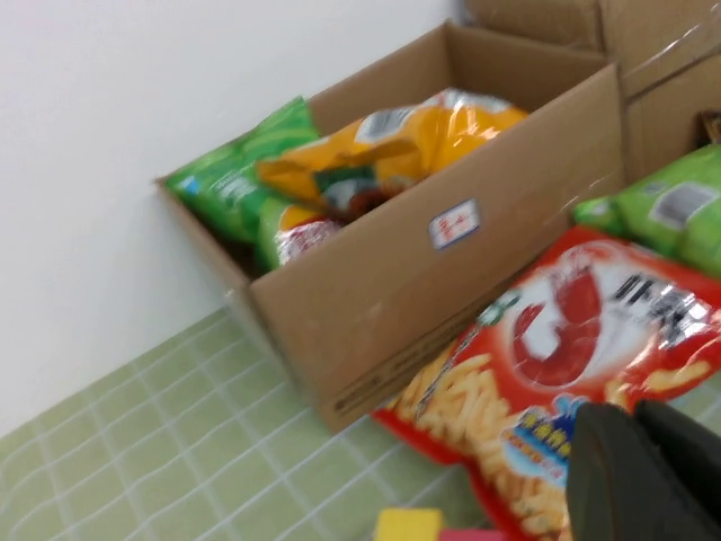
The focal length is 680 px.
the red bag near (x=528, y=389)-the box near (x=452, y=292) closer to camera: the red bag
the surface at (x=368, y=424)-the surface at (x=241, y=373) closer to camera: the surface at (x=368, y=424)
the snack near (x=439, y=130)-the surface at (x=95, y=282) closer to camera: the snack near (x=439, y=130)
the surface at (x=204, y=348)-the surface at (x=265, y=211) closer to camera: the surface at (x=265, y=211)
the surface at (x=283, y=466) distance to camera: 49 cm
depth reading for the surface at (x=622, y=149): 50 cm
